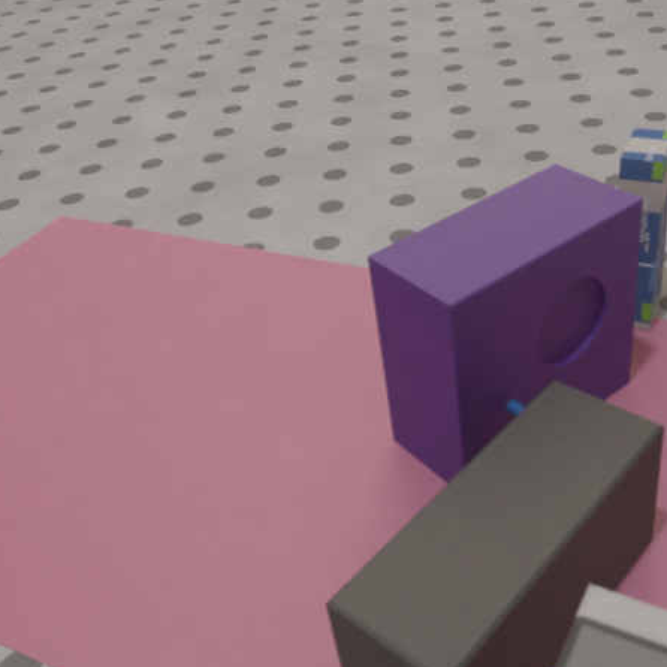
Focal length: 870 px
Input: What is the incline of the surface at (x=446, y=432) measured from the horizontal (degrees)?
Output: ~90°
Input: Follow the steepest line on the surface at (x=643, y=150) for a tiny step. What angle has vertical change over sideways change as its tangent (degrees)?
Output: ~1°
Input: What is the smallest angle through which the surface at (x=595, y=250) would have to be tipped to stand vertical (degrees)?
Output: ~0°
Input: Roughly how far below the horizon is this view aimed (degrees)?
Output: ~36°
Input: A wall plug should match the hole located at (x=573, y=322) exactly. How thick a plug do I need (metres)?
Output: ~0.03 m
